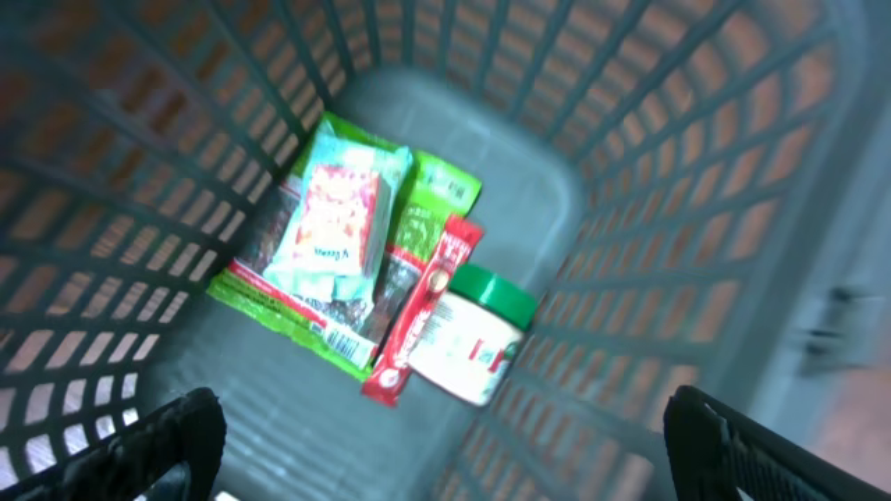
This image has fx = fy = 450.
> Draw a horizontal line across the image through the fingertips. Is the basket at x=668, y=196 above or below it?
above
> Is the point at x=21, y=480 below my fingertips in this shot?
yes
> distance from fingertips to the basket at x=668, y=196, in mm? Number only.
207
